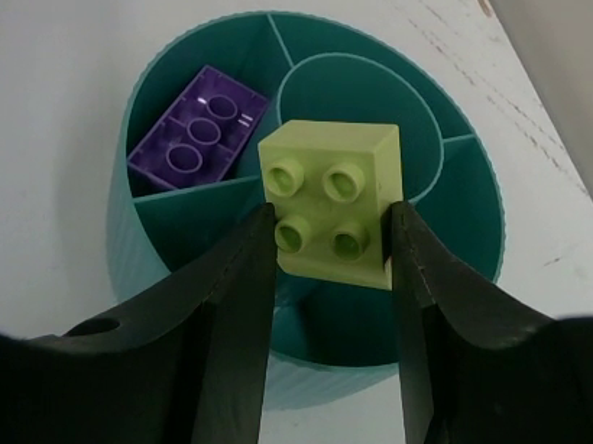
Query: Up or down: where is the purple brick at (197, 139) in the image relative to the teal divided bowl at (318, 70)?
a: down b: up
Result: a
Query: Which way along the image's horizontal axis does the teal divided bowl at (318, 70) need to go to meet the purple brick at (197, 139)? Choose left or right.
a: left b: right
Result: a
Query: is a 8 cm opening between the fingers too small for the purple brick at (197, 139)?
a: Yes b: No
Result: b
